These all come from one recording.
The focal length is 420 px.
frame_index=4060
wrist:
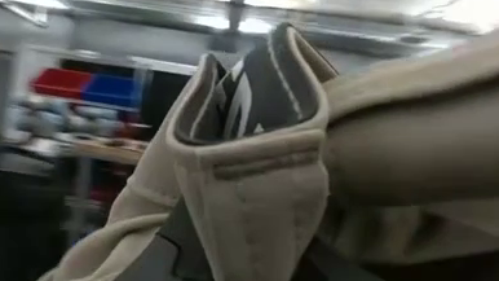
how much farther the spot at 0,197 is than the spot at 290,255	0.300 m
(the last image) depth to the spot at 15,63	4.229 m
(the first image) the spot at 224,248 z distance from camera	0.067 m
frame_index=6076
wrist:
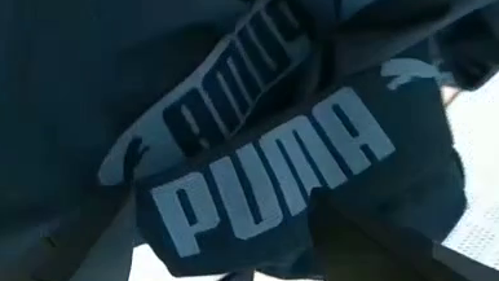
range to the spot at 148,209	0.117 m
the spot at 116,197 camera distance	0.091 m
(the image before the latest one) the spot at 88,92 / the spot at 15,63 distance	1.346 m
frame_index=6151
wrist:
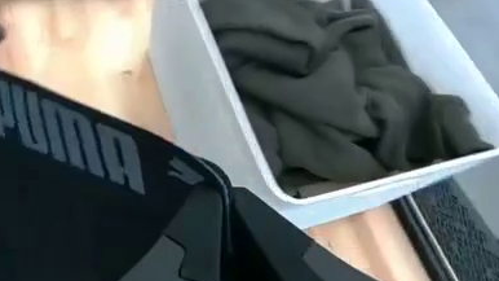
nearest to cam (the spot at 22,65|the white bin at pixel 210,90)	the white bin at pixel 210,90
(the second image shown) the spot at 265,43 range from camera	0.151 m
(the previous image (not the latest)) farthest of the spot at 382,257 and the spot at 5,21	the spot at 5,21
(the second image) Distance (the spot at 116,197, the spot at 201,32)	0.076 m
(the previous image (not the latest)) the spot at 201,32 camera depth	0.146 m
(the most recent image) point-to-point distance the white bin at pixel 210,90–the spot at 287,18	0.119 m
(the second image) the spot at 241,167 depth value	0.122 m
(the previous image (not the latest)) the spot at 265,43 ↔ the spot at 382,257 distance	0.093 m
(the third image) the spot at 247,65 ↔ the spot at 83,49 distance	0.281 m
